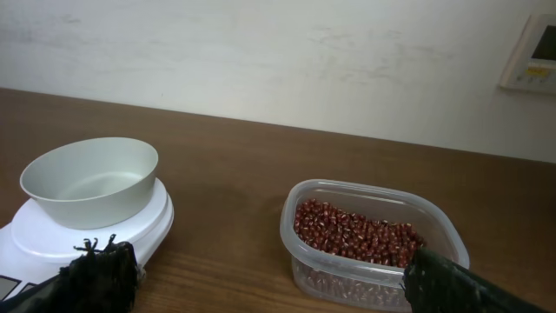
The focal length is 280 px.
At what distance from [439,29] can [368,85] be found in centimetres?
15.2

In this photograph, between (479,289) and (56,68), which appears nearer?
(479,289)

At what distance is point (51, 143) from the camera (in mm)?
482

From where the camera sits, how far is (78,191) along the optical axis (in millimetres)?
313

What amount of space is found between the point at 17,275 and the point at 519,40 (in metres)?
0.763

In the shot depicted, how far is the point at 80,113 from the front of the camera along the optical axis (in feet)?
1.966

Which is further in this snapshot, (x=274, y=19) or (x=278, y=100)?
(x=278, y=100)

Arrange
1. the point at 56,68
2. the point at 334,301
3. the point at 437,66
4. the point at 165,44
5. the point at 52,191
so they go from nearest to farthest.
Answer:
the point at 334,301 < the point at 52,191 < the point at 437,66 < the point at 165,44 < the point at 56,68

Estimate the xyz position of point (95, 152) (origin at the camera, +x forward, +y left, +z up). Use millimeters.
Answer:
(329, 211, 4)

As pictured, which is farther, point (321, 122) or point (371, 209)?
point (321, 122)

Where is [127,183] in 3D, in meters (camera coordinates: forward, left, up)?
(0.332, 0.176, -0.032)

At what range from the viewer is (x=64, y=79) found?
659mm

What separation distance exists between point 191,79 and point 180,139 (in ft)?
0.518

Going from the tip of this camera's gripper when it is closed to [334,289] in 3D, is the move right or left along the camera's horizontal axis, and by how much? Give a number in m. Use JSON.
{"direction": "right", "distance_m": 0.053}

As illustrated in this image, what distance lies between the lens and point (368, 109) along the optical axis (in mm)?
590

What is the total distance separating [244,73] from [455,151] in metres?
0.475

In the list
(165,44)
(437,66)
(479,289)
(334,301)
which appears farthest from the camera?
(165,44)

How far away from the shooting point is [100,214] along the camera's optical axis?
0.840ft

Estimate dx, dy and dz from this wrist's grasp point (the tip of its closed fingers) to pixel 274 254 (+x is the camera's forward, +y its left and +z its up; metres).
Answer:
(0.220, 0.002, -0.075)

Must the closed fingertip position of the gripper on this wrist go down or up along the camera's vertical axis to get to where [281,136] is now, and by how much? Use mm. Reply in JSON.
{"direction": "up", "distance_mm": 74}

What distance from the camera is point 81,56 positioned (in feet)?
2.051

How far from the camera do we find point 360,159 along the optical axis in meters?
0.525

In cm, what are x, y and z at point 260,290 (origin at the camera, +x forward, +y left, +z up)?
(27.5, 1.5, -13.2)

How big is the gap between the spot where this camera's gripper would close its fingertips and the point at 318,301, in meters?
0.207

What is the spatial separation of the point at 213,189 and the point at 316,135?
0.912 ft

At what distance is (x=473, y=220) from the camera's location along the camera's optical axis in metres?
0.396

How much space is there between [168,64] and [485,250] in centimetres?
64.0
